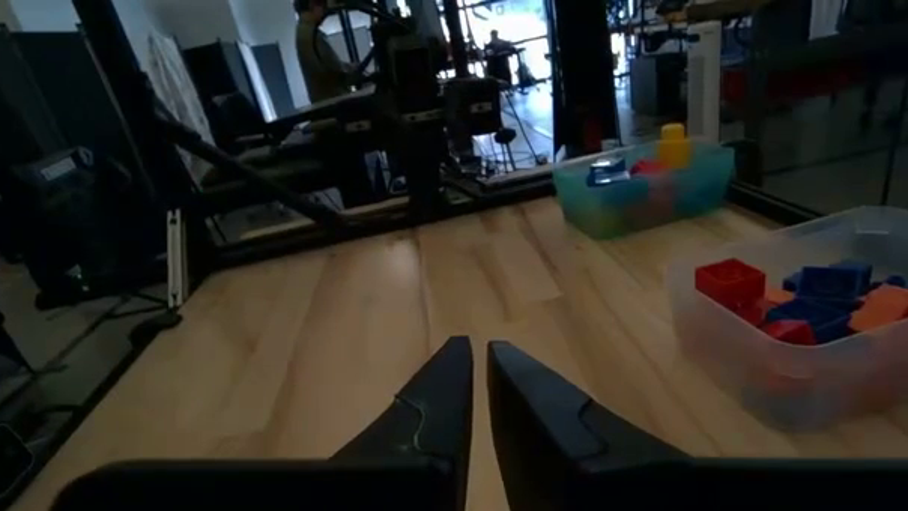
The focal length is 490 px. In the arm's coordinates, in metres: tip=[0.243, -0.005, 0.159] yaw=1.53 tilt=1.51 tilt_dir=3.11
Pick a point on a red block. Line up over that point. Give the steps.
Red block: at (729, 280)
Where the gripper would land: below the picture
Gap right in the picture ≈ 0.177 m
Gap up in the picture ≈ 0.226 m
Picture right, in the arm's axes = (cos(yaw), sin(yaw)) = (cos(1.53), sin(1.53)) = (0.041, 0.999)
Picture up, in the arm's axes = (-sin(yaw), cos(yaw)) = (-0.999, 0.041)
Move = gap right × picture right + gap up × picture up = 0.177 × (0.041, 0.999) + 0.226 × (-0.999, 0.041) = (-0.219, 0.186) m
Goal = tip + move = (0.243, -0.005) + (-0.219, 0.186) = (0.024, 0.181) m
Length of the move = √((-0.219)² + 0.186²) = 0.287 m
Lined up before moving (within 0.02 m)? 0.287 ≥ 0.02, so no
